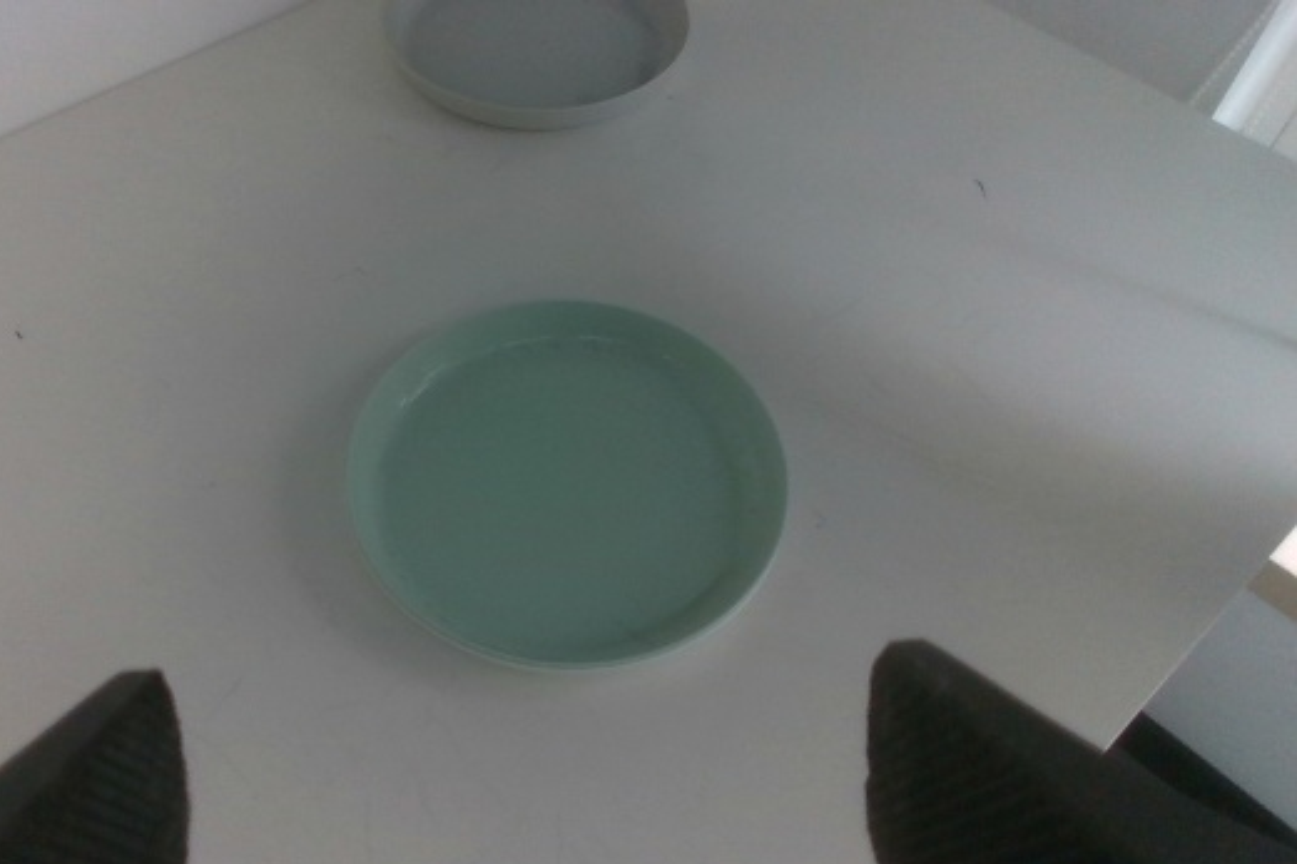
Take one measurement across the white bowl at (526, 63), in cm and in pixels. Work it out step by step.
True size ≈ 17.0 cm
Opposite edges: (399, 64), (670, 64)
Size in the image = 670 - 399 = 271 px
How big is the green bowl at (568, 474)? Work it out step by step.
True size ≈ 18.2 cm
Opposite edges: (349, 484), (785, 484)
Size in the image = 785 - 349 = 436 px
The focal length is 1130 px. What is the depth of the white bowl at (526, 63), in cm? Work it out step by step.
Depth = focal length * true size / size in the image = 1130 * 17.0 / 271 = 70.9 cm
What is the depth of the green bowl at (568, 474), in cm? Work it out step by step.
Depth = focal length * true size / size in the image = 1130 * 18.2 / 436 = 47.2 cm
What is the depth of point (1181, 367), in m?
0.542
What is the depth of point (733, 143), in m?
0.659
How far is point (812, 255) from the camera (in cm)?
59.6
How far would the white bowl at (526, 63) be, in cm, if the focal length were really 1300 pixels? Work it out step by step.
Depth = focal length * true size / size in the image = 1300 * 17.0 / 271 = 81.5 cm
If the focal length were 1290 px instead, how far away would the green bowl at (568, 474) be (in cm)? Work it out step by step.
Depth = focal length * true size / size in the image = 1290 * 18.2 / 436 = 53.8 cm
